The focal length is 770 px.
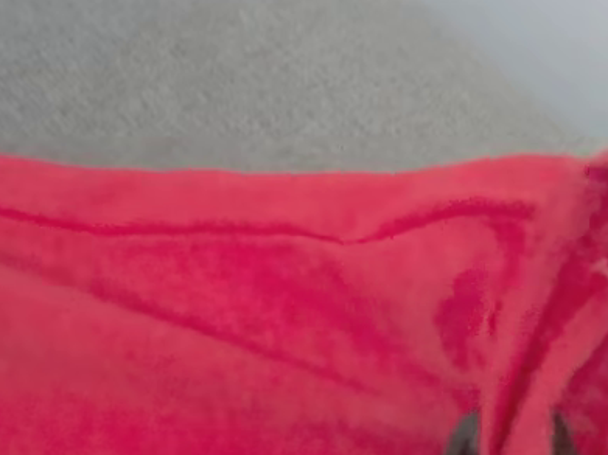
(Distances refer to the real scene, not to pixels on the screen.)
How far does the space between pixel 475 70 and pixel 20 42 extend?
0.164 metres

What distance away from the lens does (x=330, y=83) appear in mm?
294

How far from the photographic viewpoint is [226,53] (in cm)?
30.3

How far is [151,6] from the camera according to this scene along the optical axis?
12.45 inches

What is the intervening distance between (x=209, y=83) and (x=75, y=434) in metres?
0.131

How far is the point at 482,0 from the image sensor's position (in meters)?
0.394

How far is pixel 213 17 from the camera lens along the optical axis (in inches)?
12.27

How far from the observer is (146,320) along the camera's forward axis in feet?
0.761

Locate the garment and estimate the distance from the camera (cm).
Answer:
[115,409], 22.9 cm

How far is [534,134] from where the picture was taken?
27.6 centimetres

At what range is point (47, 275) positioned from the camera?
0.248m

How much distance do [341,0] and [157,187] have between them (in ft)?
0.373

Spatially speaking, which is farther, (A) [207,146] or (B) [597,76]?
(B) [597,76]

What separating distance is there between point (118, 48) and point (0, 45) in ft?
0.134

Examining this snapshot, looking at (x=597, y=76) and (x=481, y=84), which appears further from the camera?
(x=597, y=76)

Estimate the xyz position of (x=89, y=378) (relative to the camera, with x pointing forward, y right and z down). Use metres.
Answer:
(0.231, -0.058, 0.043)

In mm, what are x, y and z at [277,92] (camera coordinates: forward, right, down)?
(292, -8, -48)
